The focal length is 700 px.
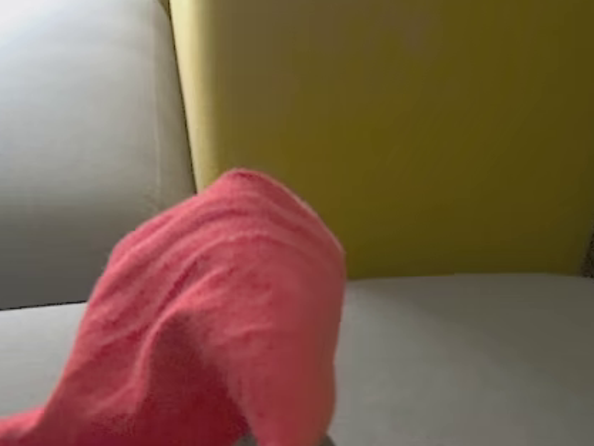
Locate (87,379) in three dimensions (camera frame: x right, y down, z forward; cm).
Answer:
(-3.7, 2.8, 12.2)

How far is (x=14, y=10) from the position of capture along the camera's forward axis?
1128mm

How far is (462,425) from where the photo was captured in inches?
12.78

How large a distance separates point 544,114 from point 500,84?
37 millimetres

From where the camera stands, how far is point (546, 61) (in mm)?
453

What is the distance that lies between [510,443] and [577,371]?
3.32 inches

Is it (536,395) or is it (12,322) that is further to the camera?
(12,322)

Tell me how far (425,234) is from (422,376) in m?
0.16

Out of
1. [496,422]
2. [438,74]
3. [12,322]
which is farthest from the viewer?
[438,74]

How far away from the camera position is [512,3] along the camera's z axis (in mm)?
437

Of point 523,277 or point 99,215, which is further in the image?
point 99,215

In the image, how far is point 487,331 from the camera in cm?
40.9

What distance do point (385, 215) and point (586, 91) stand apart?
146mm

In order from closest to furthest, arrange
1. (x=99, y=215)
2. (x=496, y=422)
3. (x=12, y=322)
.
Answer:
(x=496, y=422)
(x=12, y=322)
(x=99, y=215)

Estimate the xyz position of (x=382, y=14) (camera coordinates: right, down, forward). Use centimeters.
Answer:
(5.0, -12.1, 44.1)

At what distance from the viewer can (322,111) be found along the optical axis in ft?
1.54

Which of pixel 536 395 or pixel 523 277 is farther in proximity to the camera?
pixel 523 277

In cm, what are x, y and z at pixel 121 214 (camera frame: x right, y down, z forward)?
(-14.5, -0.6, 58.9)

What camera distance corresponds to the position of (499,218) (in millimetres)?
501

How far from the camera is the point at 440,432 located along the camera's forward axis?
12.50 inches

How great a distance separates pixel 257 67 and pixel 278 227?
348 mm

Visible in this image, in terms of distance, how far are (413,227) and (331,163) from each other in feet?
0.25

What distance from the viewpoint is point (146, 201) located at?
610 millimetres
